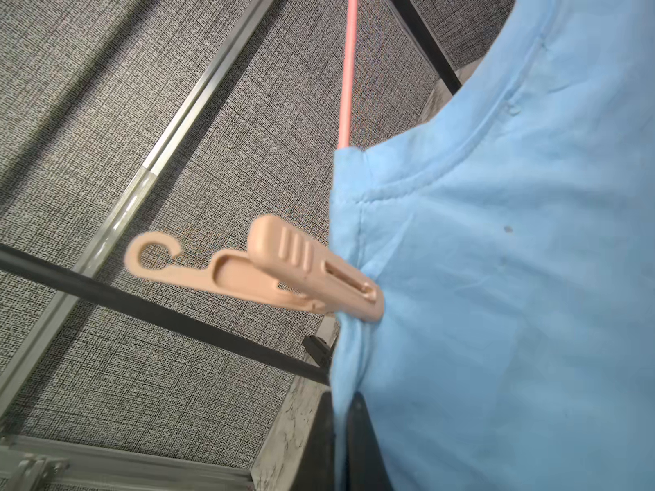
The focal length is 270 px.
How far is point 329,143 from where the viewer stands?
717 mm

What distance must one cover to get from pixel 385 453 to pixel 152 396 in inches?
25.65

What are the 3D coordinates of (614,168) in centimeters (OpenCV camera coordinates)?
(11.0, -2.8, 10.3)

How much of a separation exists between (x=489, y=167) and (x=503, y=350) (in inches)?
2.62

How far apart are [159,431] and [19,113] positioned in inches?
23.27

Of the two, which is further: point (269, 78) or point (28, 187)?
point (269, 78)

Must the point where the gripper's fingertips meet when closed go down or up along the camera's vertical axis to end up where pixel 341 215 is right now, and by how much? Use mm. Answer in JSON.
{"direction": "up", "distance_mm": 63}

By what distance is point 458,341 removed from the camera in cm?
10.0

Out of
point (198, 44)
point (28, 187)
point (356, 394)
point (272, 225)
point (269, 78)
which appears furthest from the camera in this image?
point (269, 78)

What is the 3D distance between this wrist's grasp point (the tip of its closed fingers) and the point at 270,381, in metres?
0.668

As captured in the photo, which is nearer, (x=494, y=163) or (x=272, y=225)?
(x=272, y=225)

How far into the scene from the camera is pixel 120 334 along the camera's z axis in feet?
1.769

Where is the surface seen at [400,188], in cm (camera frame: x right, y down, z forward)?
(3.0, -2.2, 11.1)

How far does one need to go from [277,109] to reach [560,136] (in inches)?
24.84

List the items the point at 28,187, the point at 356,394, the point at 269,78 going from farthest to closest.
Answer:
the point at 269,78
the point at 28,187
the point at 356,394

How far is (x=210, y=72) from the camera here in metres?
0.545

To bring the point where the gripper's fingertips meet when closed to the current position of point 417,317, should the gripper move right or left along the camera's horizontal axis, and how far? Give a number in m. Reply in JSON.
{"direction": "right", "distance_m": 0.032}

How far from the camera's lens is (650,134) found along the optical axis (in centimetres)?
10.5

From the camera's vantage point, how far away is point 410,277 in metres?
0.107

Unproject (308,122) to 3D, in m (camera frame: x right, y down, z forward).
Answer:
(-0.045, -0.286, 0.686)

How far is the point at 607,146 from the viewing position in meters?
0.105

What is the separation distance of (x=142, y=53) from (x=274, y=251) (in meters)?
0.647

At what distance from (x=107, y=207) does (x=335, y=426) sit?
60.8 cm

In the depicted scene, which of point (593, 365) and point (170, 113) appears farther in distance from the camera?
point (170, 113)

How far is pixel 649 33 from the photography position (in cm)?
11.3

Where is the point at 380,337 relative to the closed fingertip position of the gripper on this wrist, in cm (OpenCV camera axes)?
(1.8, -2.0, 0.7)

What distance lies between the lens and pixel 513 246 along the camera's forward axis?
10.2cm
